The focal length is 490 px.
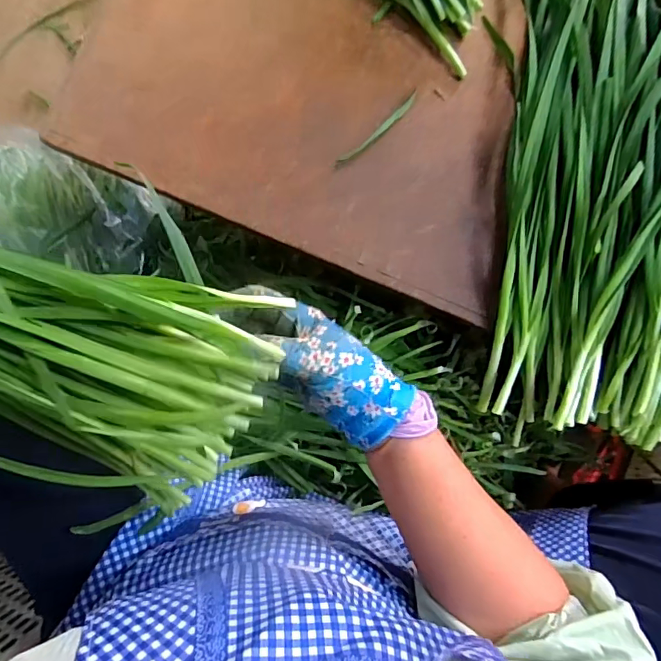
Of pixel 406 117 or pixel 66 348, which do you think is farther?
pixel 406 117

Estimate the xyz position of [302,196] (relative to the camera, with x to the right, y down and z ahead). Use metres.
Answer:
(-0.027, -0.121, 0.457)

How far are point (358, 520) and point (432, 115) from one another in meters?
0.38

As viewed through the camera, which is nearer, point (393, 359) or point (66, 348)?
point (66, 348)

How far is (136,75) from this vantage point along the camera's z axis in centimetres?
46.1

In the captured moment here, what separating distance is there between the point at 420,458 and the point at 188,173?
12.66 inches

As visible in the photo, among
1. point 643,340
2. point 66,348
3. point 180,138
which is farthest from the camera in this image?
point 180,138

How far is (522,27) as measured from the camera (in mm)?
484

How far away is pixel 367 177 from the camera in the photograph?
46.0cm

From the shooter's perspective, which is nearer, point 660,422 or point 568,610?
point 568,610

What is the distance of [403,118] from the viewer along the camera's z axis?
46.8 centimetres

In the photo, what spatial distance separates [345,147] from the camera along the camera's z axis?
0.46m

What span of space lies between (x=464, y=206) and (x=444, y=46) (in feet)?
0.48

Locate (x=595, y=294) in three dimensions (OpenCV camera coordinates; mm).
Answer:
(218, -28, 416)

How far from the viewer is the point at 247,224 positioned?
44.5 cm

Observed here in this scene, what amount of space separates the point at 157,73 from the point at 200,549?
420 millimetres

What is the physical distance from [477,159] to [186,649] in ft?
1.46

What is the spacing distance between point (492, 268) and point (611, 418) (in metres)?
0.16

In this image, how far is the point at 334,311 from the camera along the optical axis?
50.7 centimetres

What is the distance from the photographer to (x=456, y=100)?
476 millimetres

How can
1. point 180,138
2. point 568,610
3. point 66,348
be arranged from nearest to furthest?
1. point 66,348
2. point 568,610
3. point 180,138

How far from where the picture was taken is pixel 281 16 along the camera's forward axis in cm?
47.2

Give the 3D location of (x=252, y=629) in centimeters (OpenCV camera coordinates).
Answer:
(-3.4, 13.2, 20.3)
